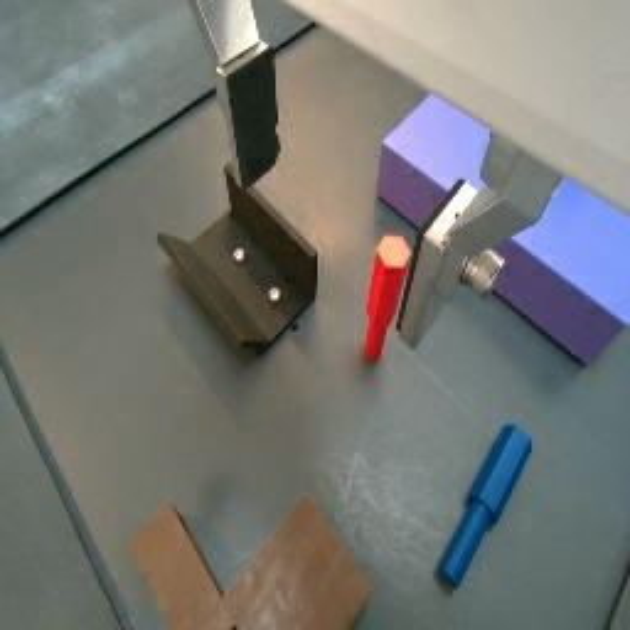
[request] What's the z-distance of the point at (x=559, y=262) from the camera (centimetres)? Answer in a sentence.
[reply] The estimated depth of the point at (x=559, y=262) from the camera is 30.9 cm.
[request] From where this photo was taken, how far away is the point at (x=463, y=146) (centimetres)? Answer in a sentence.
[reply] The point at (x=463, y=146) lies at roughly 37.0 cm from the camera.
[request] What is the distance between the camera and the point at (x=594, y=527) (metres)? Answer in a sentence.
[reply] The point at (x=594, y=527) has a depth from the camera of 0.275 m.
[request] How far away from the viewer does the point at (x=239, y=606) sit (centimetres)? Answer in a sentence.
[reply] The point at (x=239, y=606) sits 22.8 cm from the camera.
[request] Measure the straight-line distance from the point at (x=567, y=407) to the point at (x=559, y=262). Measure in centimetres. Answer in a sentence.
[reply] A string stretched from the point at (x=567, y=407) to the point at (x=559, y=262) would measure 9.0 cm.
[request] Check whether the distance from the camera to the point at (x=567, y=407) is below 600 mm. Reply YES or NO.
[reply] YES.
